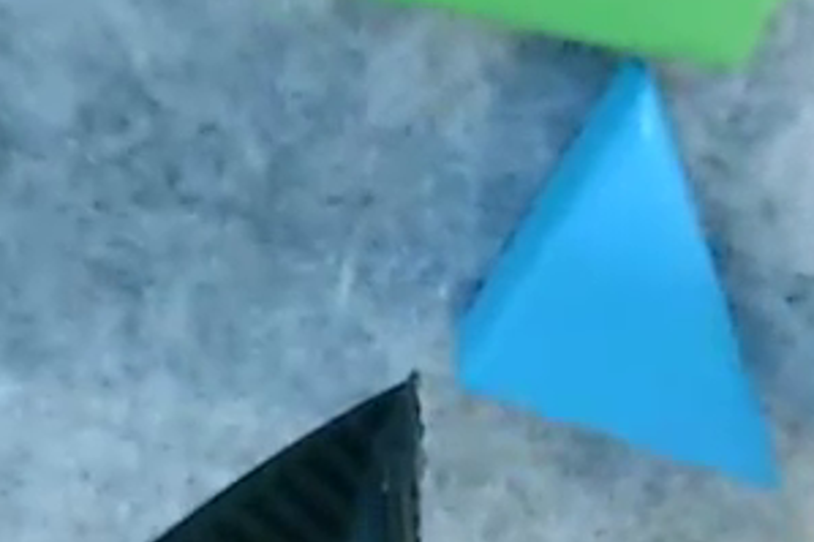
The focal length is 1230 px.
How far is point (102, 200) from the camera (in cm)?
11.1
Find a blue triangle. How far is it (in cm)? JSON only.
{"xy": [613, 306], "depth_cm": 10.8}
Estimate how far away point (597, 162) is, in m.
0.100
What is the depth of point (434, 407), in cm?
12.7
